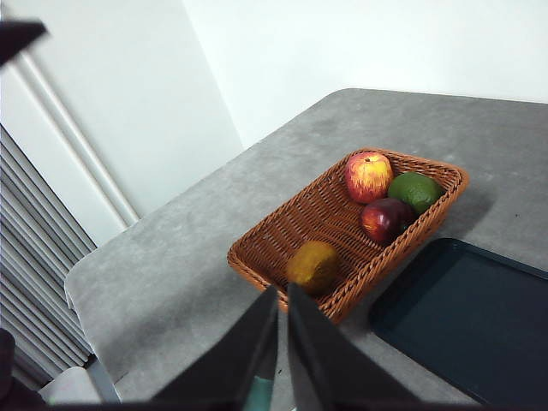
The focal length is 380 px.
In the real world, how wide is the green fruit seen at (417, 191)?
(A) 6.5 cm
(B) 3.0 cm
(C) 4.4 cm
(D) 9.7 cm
C
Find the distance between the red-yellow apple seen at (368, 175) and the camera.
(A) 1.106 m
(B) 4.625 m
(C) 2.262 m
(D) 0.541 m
D
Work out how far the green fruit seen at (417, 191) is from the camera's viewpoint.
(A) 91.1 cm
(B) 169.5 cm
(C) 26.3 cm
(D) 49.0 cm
D
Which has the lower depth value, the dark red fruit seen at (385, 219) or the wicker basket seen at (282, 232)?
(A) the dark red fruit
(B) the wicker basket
A
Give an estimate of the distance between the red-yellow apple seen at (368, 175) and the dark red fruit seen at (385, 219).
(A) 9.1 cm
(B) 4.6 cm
A
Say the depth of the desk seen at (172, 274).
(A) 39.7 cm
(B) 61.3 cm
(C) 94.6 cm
B
